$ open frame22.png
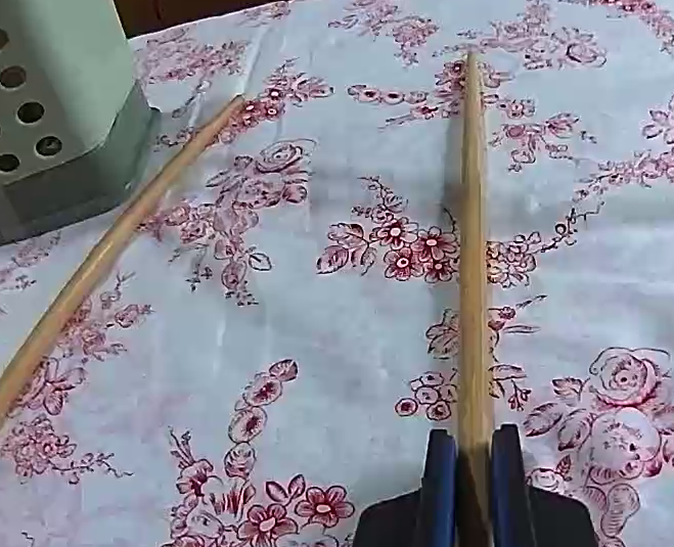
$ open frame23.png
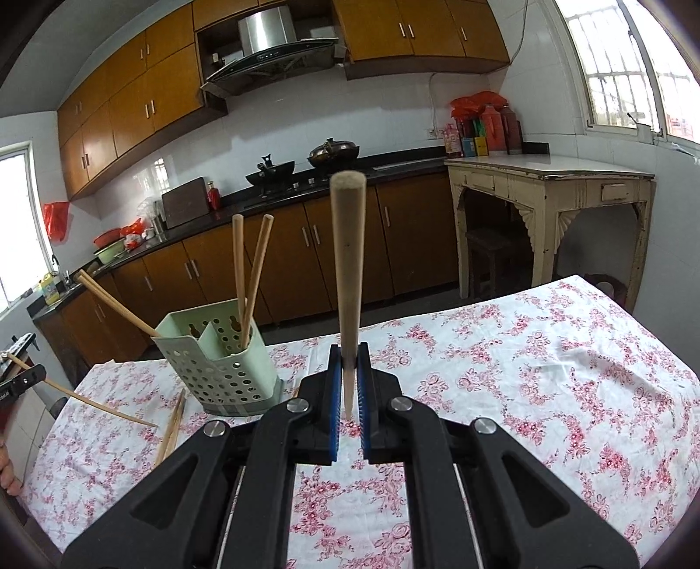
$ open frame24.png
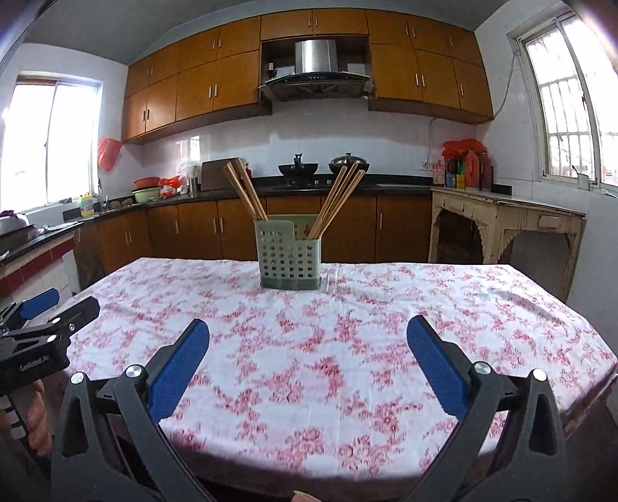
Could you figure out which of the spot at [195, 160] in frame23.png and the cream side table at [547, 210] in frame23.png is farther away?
The spot at [195, 160] in frame23.png
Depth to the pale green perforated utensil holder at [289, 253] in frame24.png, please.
About 460 millimeters
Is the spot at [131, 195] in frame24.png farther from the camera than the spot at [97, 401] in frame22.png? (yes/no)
Yes
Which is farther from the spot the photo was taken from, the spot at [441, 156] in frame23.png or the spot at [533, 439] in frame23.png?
The spot at [441, 156] in frame23.png
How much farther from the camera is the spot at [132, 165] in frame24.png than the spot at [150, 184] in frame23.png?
342 millimeters
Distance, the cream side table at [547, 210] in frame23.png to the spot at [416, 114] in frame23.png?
About 1447 millimeters
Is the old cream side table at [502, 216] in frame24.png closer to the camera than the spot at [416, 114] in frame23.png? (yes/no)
Yes
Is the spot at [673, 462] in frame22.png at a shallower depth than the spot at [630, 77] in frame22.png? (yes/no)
Yes
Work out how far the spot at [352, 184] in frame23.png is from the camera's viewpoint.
About 50 millimeters
